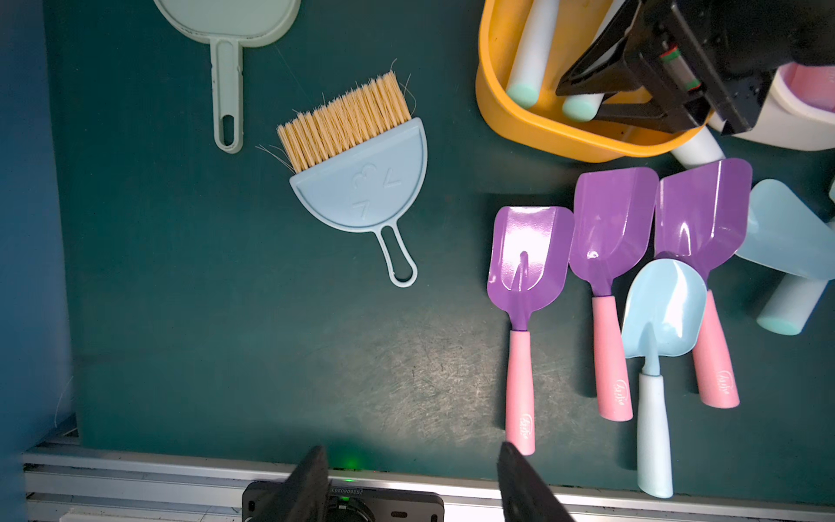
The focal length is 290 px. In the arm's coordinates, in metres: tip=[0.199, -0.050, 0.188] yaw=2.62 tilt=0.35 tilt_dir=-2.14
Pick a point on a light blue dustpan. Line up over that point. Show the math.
Light blue dustpan: pixel (361, 189)
Going straight down, the gripper lands at: (410, 311)
Error right in the image ≈ -0.042 m
Error up in the image ≈ 0.103 m
Image right, in the arm's axes = (cos(yaw), sin(yaw)) = (cos(2.62), sin(2.62)) = (-0.867, 0.498)
Image up, in the arm's axes = (-sin(yaw), cos(yaw)) = (-0.498, -0.867)
Move = error right · image right + error up · image up = -0.042 · (-0.867, 0.498) + 0.103 · (-0.498, -0.867) = (-0.015, -0.110) m
New position = tip + move = (0.199, -0.050) + (-0.015, -0.110) = (0.184, -0.160) m
Length of the move = √((-0.015)² + (-0.110)²) = 0.111 m
Lined up to begin with (within 0.02 m)? 0.111 ≥ 0.02, so no
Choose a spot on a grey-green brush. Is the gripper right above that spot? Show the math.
Grey-green brush: pixel (226, 28)
Going straight down, the gripper lands at: (410, 311)
Error right in the image ≈ -0.144 m
Error up in the image ≈ 0.220 m
Image right, in the arm's axes = (cos(yaw), sin(yaw)) = (cos(2.62), sin(2.62)) = (-0.867, 0.498)
Image up, in the arm's axes = (-sin(yaw), cos(yaw)) = (-0.498, -0.867)
Move = error right · image right + error up · image up = -0.144 · (-0.867, 0.498) + 0.220 · (-0.498, -0.867) = (0.015, -0.262) m
New position = tip + move = (0.199, -0.050) + (0.015, -0.262) = (0.214, -0.312) m
Length of the move = √(0.015² + (-0.262)²) = 0.262 m
Lined up (within 0.02 m)? 0.262 ≥ 0.02, so no
